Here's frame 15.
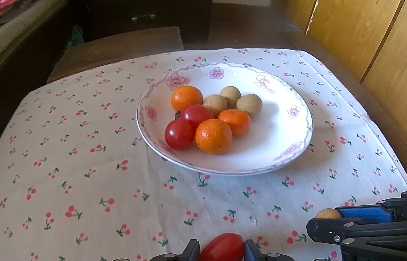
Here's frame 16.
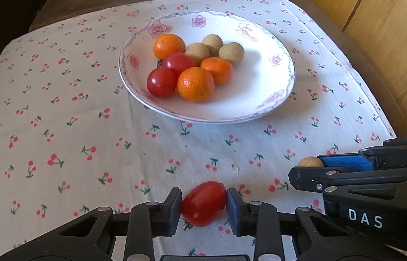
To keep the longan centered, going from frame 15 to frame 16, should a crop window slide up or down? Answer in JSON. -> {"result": "up"}
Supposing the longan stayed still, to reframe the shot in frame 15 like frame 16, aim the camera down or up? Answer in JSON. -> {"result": "down"}
